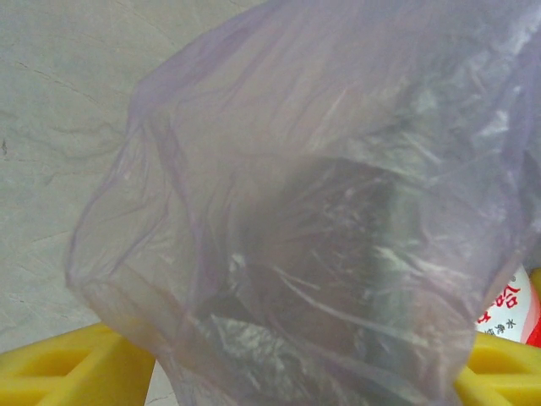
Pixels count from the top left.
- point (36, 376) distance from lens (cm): 6.1
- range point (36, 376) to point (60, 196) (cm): 26.2
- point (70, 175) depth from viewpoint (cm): 29.0
